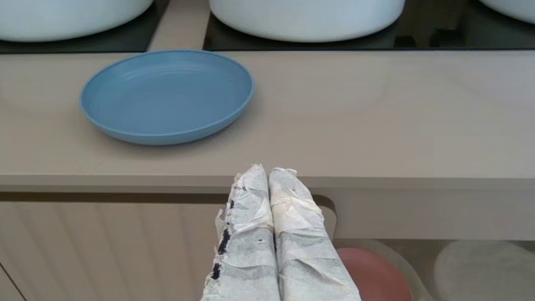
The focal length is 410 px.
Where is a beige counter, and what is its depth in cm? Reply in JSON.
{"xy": [396, 120], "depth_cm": 46.4}
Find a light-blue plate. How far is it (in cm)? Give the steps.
Position in the image: (168, 97)
Opposite edges: (80, 105), (254, 91)
Apparent size = √((254 - 80)² + (105 - 91)²) = 175 px
Actual size ≈ 19.5 cm
Depth = focal length · actual size / apparent size = 410 · 19.5 / 175 = 45.7 cm
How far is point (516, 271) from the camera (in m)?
0.810
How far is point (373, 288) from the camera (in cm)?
78.4
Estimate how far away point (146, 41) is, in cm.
61.4
